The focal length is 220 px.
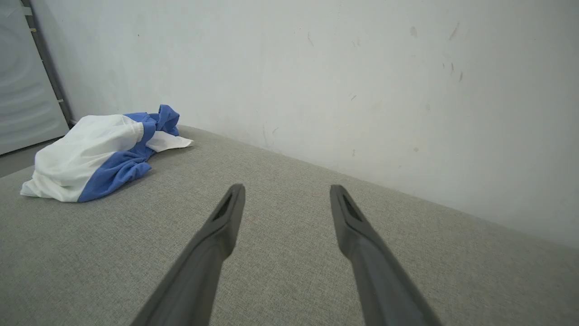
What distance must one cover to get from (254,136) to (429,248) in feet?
1.69

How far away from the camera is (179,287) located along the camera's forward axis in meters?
0.06

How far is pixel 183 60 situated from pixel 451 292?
2.638ft

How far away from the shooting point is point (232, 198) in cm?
9.8

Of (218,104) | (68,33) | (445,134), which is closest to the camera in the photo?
(445,134)

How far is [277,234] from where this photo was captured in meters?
0.27

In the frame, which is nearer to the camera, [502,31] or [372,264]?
[372,264]

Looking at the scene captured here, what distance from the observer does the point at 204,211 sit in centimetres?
29.2

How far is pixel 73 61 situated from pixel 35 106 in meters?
0.38

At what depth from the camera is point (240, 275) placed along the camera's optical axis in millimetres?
220

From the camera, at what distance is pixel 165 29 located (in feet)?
2.18

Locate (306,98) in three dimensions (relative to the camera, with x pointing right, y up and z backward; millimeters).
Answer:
(45, 149, -534)

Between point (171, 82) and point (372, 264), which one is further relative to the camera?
point (171, 82)

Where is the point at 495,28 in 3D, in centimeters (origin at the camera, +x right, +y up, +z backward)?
(31.7, 20.3, -32.1)

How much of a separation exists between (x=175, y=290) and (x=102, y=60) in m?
1.21

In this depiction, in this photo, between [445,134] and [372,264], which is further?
[445,134]

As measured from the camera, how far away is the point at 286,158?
0.46 meters

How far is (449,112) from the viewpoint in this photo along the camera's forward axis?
398 millimetres

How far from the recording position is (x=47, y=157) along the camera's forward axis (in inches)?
13.02

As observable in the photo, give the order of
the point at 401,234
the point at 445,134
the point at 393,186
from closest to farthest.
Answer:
the point at 401,234 < the point at 445,134 < the point at 393,186

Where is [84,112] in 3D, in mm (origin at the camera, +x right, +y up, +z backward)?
(-1144, 274, -1231)

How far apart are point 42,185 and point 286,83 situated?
477 mm

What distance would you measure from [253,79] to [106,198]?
420 millimetres
